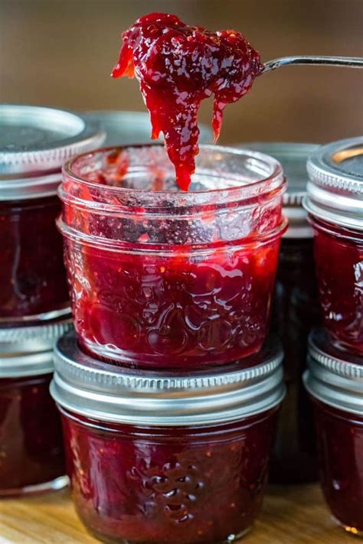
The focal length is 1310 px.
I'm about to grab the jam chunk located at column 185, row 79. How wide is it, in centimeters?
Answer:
4.4 centimeters
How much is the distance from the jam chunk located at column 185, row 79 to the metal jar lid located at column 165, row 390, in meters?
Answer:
0.096 meters
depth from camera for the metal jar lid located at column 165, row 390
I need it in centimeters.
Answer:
40.5 centimeters
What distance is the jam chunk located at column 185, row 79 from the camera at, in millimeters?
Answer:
390 millimeters
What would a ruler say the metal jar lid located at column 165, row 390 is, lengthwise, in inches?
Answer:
2.9 inches
